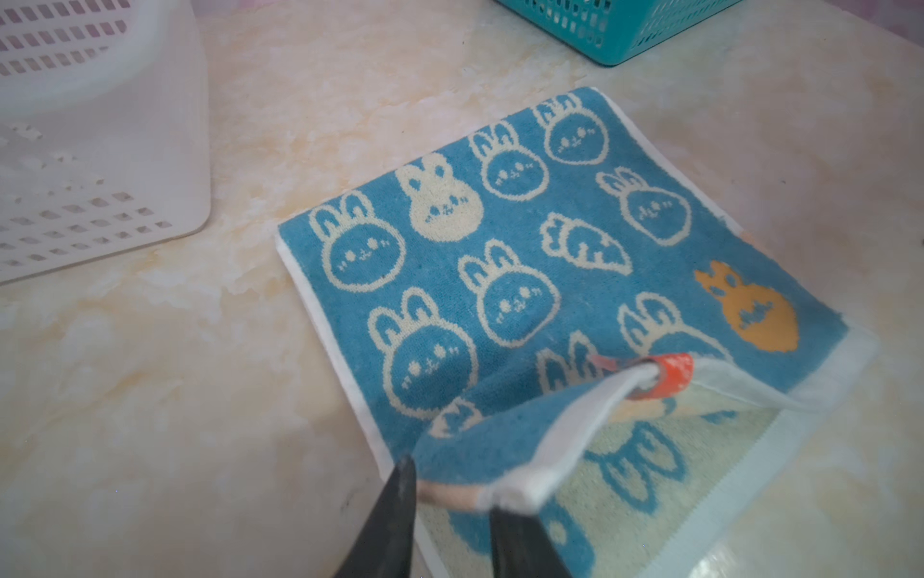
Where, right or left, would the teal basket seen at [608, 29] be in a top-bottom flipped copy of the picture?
right

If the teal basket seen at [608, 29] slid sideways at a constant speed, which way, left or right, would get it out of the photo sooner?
right

